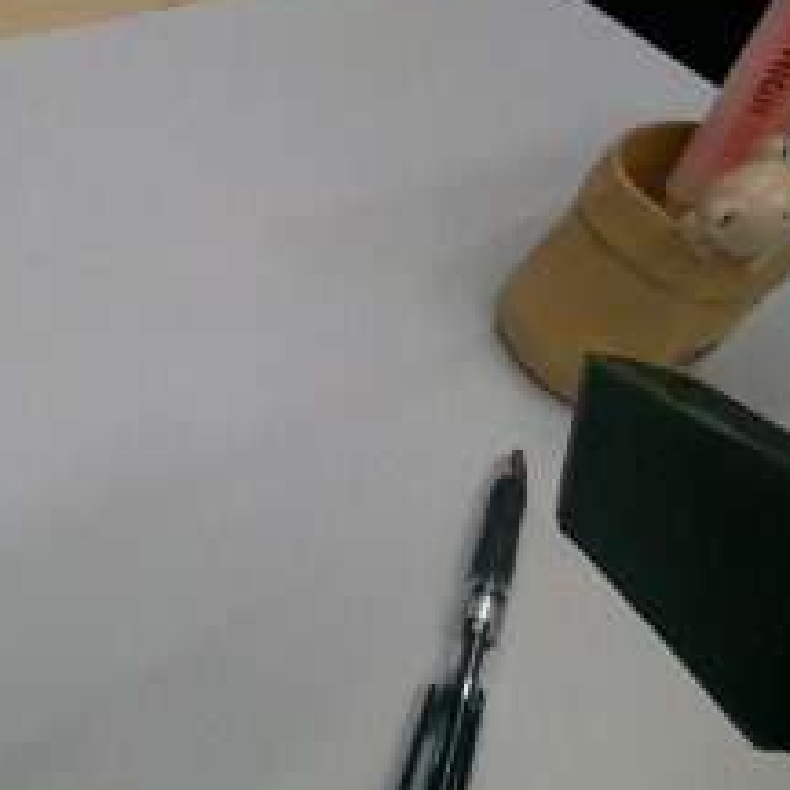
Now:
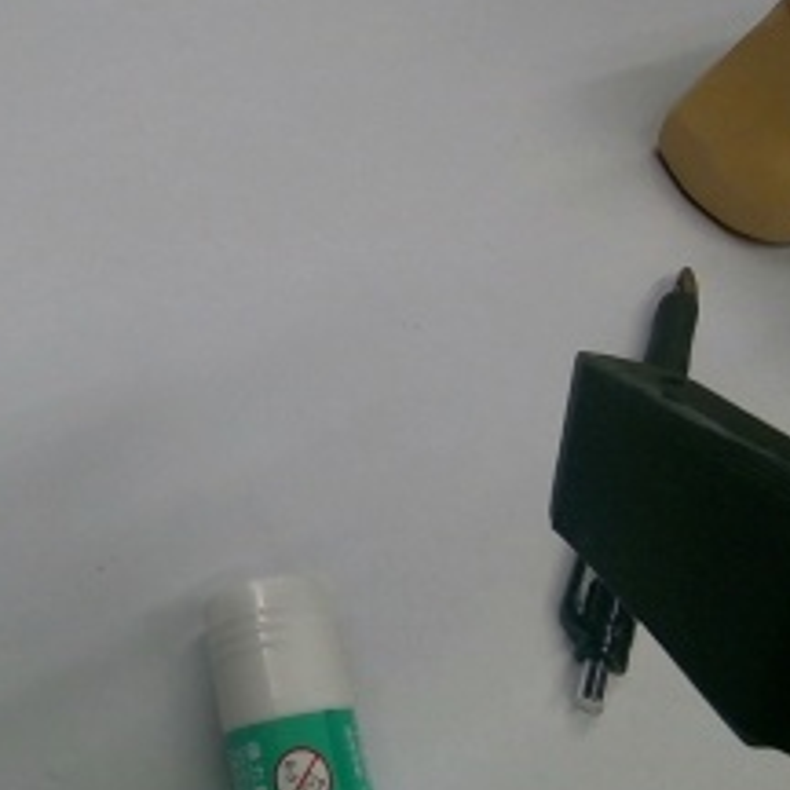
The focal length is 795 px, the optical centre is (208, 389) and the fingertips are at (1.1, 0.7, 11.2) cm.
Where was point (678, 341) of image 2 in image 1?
[503, 533]
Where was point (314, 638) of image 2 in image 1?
out of view
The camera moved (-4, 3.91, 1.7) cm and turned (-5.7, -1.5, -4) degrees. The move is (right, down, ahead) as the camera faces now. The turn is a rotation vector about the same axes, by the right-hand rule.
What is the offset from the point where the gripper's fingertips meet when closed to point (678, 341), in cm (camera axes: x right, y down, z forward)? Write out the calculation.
Match in image 1: (503, 533)
Lens distortion: small
Without the rotation = (503, 533) rotated by (5.7, 1.5, 4) degrees = (514, 474)
Disparity in x = 514 − 678 = -164 px
Pixels from centre = 514 − 208 = 306 px
Depth = (focal length × move right − pixels from centre × move ahead) / disparity = (795 × (-4) − 306 × 1.7) / (-164) = (-3180 − 520.2) / (-164) = -3700.2 / (-164) = 22.6 cm
Right of the camera = (x − centre x) × depth / focal length = (678 − 208) × 22.6 / 795 = 13.4 cm
Down from the camera = (y − centre y) × depth / focal length = (341 − 389) × 22.6 / 795 = -1.4 cm
From the fingertips = (right, down, depth) − fingertips = (13.4, -1.4, 22.6) − (1.1, 0.7, 11.2) = (12.3, -2.1, 11.4) cm
Would closing now pinch that exact spot? no
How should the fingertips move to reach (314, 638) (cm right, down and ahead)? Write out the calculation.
Match in image 1: out of view, so can't triangulate
Depth ≈ 15.0 cm
Right of the camera = (x − centre x) × depth / focal length = (314 − 208) × 15.0 / 795 = 2.0 cm
Down from the camera = (y − centre y) × depth / focal length = (638 − 389) × 15.0 / 795 = 4.7 cm
From the fingertips = (right, down, depth) − fingertips = (2.0, 4.7, 15.0) − (1.1, 0.7, 11.2) = (0.9, 4.0, 3.8) cm
Would closing now pinch that exact spot? no
